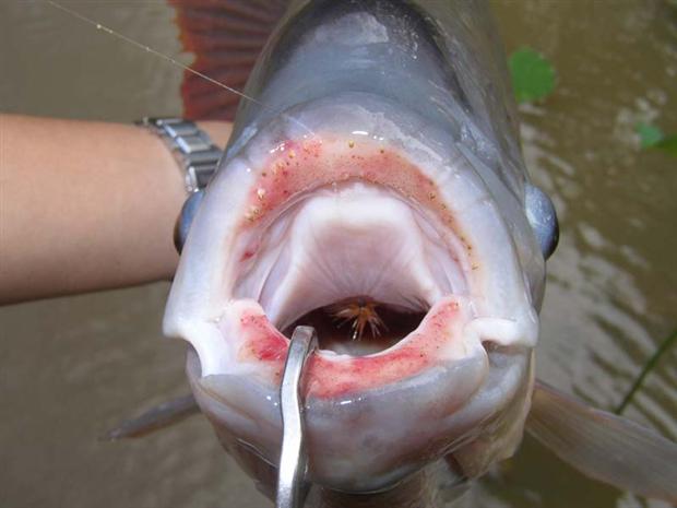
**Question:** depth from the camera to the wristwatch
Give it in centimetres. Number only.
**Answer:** 60.4

